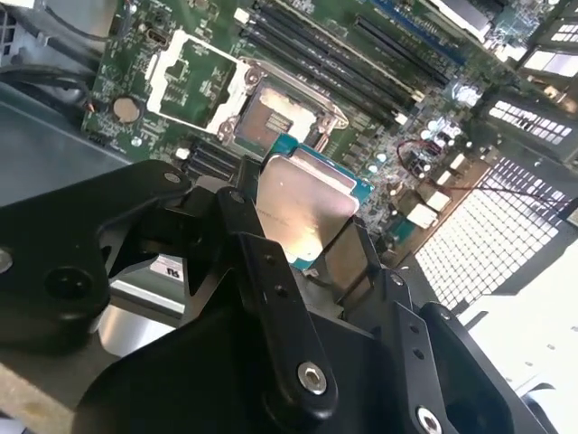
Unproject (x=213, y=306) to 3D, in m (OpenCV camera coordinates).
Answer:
(-0.018, 0.022, 0.088)

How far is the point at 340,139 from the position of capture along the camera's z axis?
310mm

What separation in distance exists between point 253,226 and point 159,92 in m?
0.201

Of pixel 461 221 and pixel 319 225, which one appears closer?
pixel 319 225

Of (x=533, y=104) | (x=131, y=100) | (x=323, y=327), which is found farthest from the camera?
(x=131, y=100)

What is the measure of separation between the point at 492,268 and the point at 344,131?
156 millimetres

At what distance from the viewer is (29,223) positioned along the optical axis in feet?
0.223

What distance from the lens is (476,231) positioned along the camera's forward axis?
27.4 cm

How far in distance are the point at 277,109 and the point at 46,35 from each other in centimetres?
19.0

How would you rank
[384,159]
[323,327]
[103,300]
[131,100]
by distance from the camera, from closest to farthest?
[103,300] < [323,327] < [131,100] < [384,159]

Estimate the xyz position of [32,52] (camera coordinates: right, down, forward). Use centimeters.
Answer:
(-20.7, -13.2, 28.6)

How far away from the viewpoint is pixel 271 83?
0.283m

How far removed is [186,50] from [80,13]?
8.7 cm

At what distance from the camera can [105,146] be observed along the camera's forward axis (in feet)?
1.004

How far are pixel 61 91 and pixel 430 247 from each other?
344 millimetres

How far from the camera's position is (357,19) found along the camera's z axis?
263 mm

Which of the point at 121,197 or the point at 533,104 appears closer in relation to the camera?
the point at 121,197

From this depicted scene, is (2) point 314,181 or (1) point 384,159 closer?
(2) point 314,181

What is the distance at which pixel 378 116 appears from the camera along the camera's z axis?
0.296 meters

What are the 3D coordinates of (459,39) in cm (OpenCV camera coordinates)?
(11.0, -11.4, 22.9)

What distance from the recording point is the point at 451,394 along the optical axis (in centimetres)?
9.5

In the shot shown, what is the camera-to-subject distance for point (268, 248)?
90mm

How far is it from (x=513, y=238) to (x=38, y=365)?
0.875 feet
